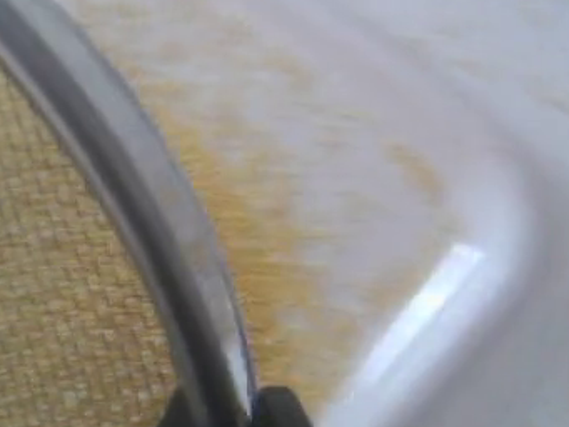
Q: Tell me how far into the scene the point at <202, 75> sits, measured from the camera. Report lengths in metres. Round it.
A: 0.22
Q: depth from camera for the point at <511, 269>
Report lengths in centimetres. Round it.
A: 22
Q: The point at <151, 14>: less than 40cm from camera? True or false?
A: True
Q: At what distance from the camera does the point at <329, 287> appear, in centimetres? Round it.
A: 22
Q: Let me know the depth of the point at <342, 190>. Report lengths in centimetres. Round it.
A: 22
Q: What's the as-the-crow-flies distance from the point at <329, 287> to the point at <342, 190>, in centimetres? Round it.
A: 3
